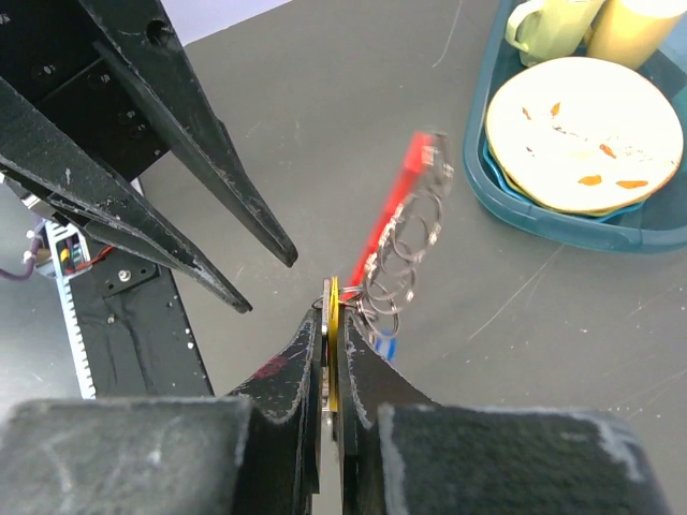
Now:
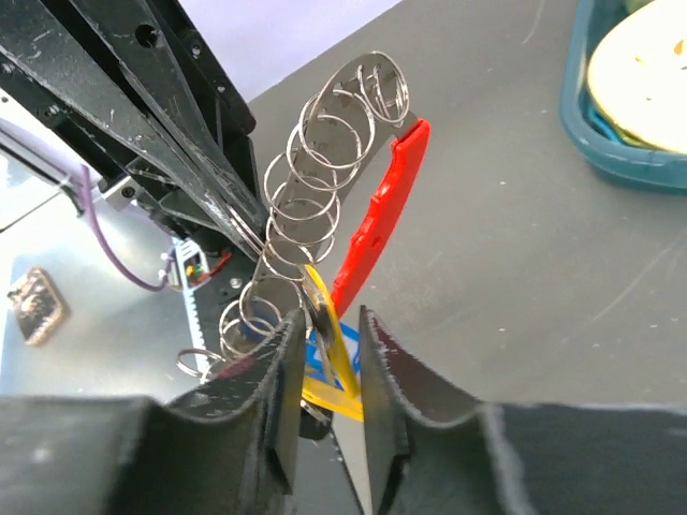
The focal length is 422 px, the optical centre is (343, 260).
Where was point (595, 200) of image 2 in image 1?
[479, 231]
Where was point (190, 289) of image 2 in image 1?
[65, 277]
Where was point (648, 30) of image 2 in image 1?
[535, 88]
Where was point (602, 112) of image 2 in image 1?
[493, 154]
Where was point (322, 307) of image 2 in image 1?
moved
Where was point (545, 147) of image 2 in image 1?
[443, 174]
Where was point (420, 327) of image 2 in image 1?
hidden
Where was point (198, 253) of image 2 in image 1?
[75, 235]
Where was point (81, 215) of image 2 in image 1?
out of view
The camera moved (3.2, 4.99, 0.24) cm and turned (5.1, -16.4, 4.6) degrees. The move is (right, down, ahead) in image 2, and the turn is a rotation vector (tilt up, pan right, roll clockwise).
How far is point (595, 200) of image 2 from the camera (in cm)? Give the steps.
Match in image 1: (479, 231)
Lens distortion: small
Corrected for the turn = (479, 231) rotated by (-5.1, 16.4, -4.6) degrees = (628, 250)
Disparity in y = 250 − 200 = 50 px
Pixels from centre = 250 − 260 = -10 px
Depth = (focal length × move down − pixels from centre × move ahead) ÷ disparity = (422 × 4.99 − (-10) × 0.24) ÷ 50 = (2105.78 − (-2.4)) ÷ 50 = 2108.18 ÷ 50 = 42.2 cm
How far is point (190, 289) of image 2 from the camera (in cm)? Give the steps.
Match in image 1: (65, 277)
Lens distortion: small
Corrected for the turn = (65, 277) rotated by (-5.1, 16.4, -4.6) degrees = (216, 326)
Disparity in y = 326 − 289 = 37 px
Pixels from centre = 326 − 260 = 66 px
Depth = (focal length × move down − pixels from centre × move ahead) ÷ disparity = (422 × 4.99 − 66 × 0.24) ÷ 37 = (2105.78 − 15.84) ÷ 37 = 2089.94 ÷ 37 = 56.5 cm
